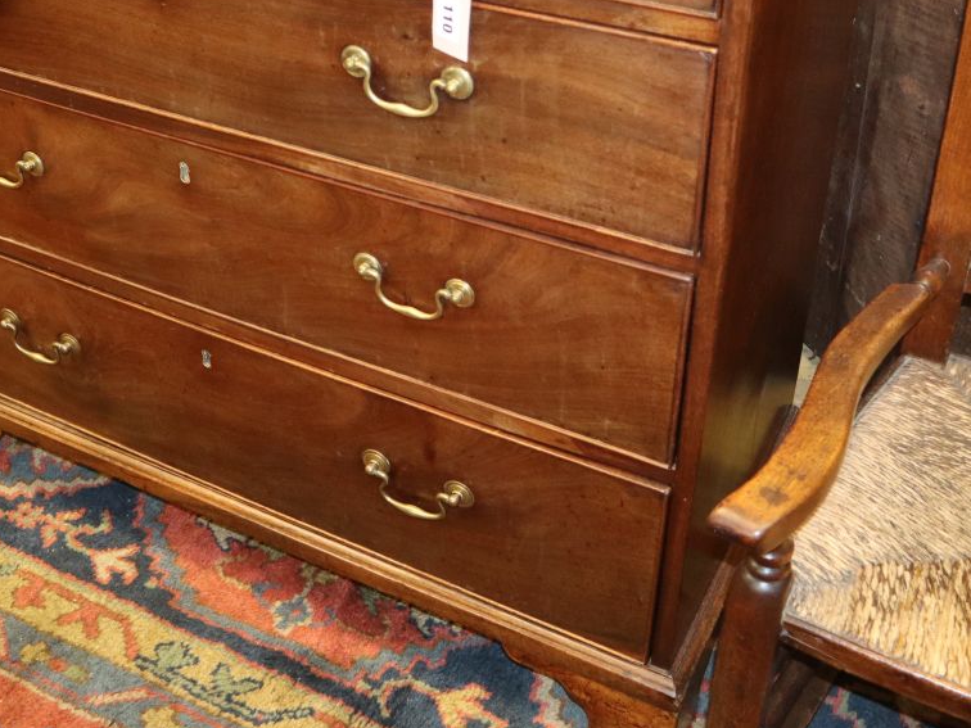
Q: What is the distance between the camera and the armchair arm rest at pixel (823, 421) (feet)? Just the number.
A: 6.0
